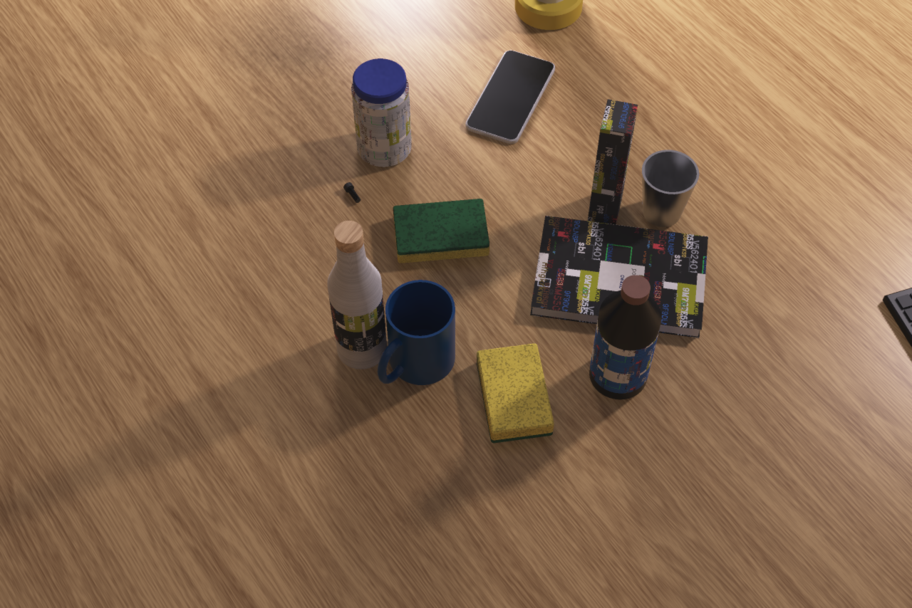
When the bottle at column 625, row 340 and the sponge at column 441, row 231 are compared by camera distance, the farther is the sponge.
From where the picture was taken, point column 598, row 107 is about 1.75 m away.
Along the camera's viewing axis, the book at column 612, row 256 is 1.59 m out.
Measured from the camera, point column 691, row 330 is 1.54 m away.
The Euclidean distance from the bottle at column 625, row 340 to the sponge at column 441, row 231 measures 0.32 m.
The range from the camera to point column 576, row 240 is 1.61 m.
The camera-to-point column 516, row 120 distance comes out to 1.73 m.
